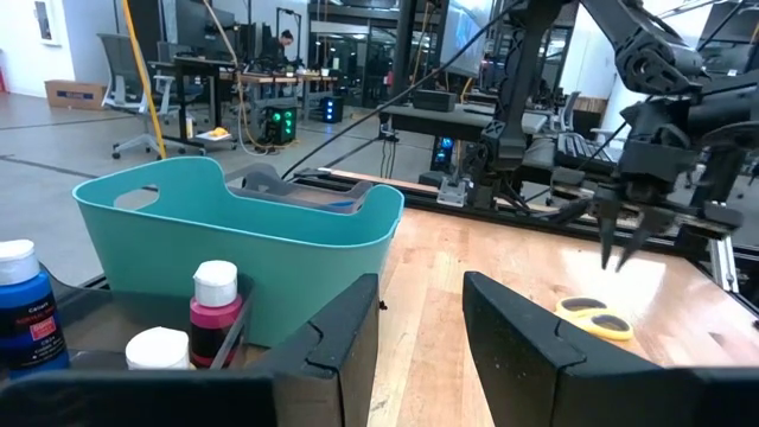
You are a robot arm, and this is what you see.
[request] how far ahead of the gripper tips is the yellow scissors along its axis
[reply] Approximately 29.7 cm.
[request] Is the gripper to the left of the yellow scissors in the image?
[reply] Yes.
